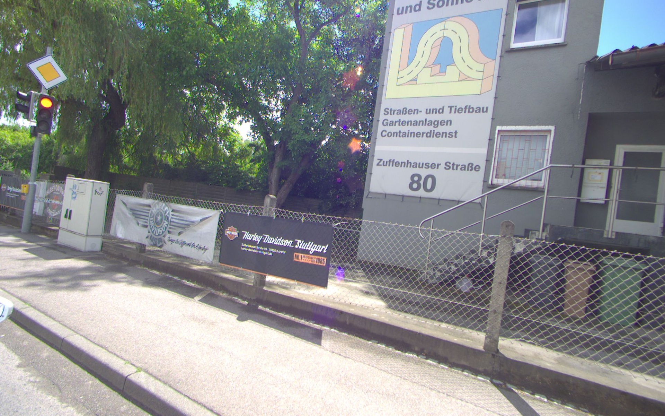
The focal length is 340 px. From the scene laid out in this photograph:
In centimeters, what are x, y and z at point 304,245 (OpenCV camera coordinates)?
(-39, 36, 455)

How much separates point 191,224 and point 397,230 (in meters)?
5.55

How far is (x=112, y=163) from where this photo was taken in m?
20.8

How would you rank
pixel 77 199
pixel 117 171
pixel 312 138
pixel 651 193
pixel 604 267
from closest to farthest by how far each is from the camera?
pixel 604 267, pixel 77 199, pixel 651 193, pixel 312 138, pixel 117 171

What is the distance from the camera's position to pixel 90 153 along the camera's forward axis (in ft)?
60.7

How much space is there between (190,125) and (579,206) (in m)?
19.6

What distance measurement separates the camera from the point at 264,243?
4.87 m

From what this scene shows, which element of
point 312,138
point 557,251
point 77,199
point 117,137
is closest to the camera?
point 77,199

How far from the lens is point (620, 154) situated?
24.7ft

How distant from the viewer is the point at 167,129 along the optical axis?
16.3 meters

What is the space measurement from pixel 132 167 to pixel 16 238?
15665 mm

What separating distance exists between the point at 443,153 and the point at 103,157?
19.1 m

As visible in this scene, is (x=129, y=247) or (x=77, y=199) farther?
(x=129, y=247)

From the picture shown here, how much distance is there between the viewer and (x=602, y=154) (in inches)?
303

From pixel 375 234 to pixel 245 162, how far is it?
14140mm

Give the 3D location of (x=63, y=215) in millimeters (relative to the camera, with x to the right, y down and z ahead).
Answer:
(-5630, -37, 7120)

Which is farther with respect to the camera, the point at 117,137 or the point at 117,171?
the point at 117,171

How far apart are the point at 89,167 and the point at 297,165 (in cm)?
1185

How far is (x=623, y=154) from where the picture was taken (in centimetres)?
749

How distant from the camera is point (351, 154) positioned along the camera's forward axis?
14.8 metres

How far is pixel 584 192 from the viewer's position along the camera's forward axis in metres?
7.69

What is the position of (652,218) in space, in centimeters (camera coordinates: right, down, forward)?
(778, 2, 834)

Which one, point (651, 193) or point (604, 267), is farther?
point (651, 193)
